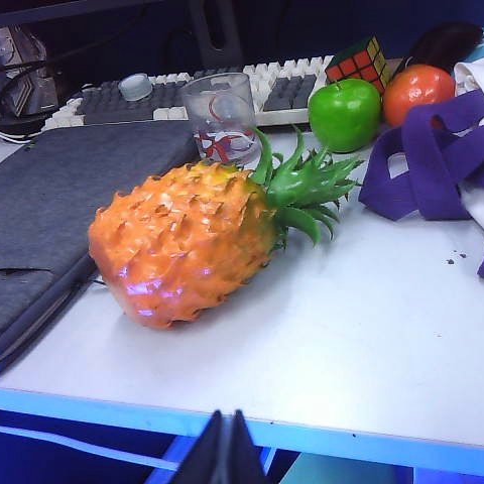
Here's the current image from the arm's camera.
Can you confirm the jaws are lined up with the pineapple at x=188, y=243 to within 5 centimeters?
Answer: no
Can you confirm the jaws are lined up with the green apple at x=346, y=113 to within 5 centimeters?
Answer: no
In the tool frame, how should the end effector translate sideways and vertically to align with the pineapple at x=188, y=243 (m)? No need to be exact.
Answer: You'd move 0.05 meters left and 0.07 meters down.
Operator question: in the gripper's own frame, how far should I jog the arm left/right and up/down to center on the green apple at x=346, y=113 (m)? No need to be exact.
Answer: Move 0.08 meters right and 0.06 meters down.
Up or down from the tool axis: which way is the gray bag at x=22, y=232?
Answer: Move the gripper down.
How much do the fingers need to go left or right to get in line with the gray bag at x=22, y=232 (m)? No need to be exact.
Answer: 0.24 meters left, roughly.
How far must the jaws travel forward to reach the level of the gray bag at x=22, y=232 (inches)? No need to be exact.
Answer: It's 13 inches.
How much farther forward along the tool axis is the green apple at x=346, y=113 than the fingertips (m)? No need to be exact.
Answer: Approx. 0.42 meters.
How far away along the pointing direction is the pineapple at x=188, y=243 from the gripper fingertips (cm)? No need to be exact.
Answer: About 18 centimeters.
